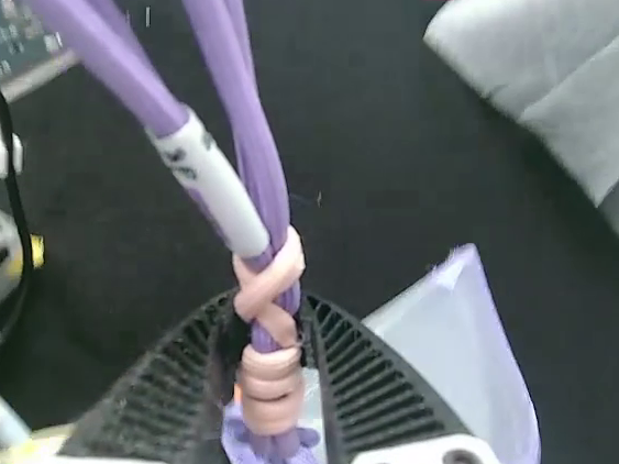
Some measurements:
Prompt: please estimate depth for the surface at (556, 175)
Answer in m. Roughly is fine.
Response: 0.48

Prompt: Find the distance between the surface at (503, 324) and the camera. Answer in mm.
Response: 359

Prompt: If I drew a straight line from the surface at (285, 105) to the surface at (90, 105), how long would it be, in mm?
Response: 145

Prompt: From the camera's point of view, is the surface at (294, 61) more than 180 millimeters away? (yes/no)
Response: yes

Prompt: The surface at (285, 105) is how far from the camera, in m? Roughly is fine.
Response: 0.41

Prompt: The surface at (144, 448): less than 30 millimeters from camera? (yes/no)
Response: no

